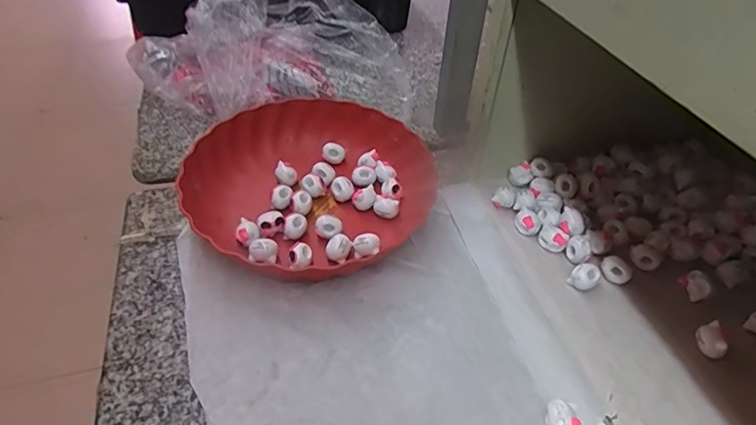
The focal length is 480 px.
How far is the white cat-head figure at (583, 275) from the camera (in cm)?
41.7
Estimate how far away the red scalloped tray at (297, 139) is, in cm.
50.0
